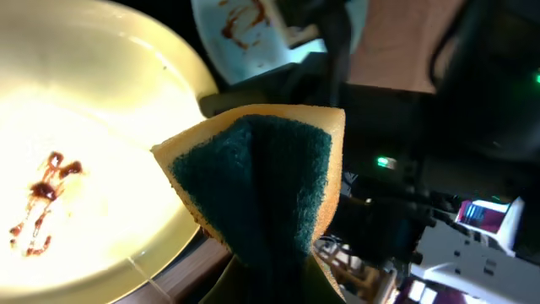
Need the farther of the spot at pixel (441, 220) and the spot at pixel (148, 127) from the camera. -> the spot at pixel (441, 220)
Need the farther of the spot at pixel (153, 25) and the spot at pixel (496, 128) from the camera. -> the spot at pixel (153, 25)
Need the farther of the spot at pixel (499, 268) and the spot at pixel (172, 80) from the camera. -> the spot at pixel (499, 268)
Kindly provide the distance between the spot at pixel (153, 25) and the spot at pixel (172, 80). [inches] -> 1.6 inches
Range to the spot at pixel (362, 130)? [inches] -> 6.0 inches
